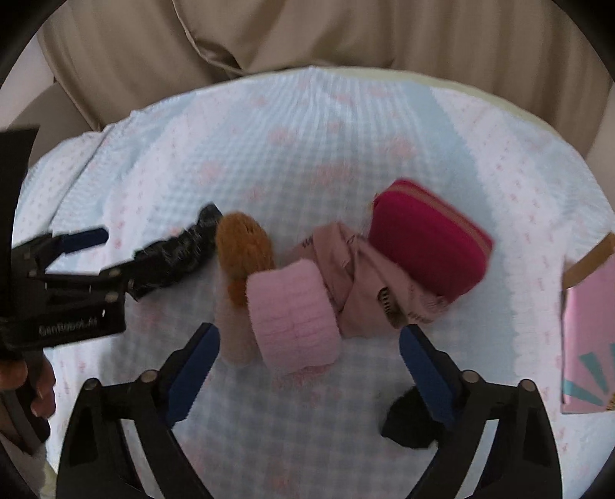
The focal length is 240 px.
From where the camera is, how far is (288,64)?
452 mm

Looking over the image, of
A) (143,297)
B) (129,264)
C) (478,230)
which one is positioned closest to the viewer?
(478,230)

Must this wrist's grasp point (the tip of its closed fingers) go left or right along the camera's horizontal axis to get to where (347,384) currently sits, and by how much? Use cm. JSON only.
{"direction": "right", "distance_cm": 2.6}

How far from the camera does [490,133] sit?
0.269 m

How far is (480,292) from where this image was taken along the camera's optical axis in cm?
16.1

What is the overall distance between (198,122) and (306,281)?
15.66 inches

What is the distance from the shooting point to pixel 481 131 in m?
0.270

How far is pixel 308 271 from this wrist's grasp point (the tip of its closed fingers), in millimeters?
29

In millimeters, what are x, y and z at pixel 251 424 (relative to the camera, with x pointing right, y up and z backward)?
(-38, -114, -130)

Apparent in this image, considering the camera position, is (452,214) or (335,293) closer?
(452,214)

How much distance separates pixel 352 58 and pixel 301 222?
1.789 ft

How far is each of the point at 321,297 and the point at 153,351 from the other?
0.153 meters

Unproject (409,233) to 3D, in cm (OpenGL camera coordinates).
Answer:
(6.6, 1.6, -14.3)

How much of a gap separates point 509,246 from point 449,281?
4.71 inches

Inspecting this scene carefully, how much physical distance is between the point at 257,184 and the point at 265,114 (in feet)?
0.572

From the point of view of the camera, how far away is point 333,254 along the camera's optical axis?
164 millimetres

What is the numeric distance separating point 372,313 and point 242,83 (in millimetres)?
560

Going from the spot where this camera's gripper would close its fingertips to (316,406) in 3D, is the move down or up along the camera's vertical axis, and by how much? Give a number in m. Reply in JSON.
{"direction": "down", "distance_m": 0.063}

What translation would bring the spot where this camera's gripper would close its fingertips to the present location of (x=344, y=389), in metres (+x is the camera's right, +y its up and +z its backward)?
(0.024, -0.053, -0.012)

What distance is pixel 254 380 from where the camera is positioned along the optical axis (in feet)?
0.489

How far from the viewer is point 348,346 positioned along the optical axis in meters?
0.158

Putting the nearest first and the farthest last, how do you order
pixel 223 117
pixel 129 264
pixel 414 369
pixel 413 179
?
pixel 414 369, pixel 129 264, pixel 413 179, pixel 223 117

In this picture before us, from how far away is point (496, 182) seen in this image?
8.49 inches

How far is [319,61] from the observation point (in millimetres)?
445

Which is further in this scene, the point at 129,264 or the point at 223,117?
the point at 223,117

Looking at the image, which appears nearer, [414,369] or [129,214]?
[414,369]

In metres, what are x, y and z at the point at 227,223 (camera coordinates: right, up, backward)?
(-0.056, 0.024, -0.161)
